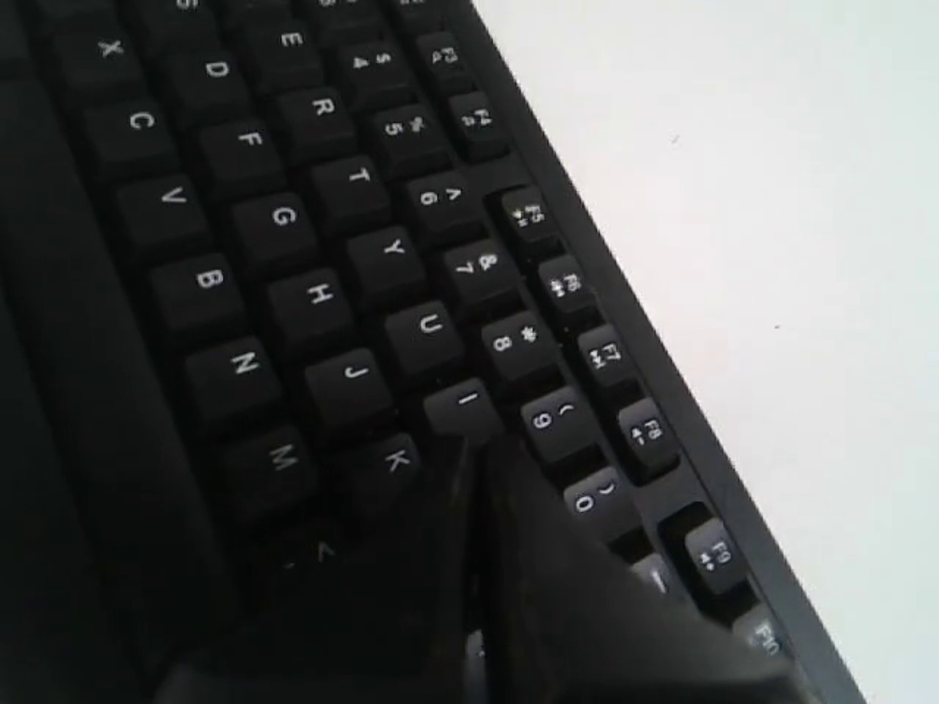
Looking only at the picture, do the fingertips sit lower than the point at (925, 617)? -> no
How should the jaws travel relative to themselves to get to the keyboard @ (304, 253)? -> left by 1.4 inches, then up by 1.4 inches, then forward by 1.8 inches
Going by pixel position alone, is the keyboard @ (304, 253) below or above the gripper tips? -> above
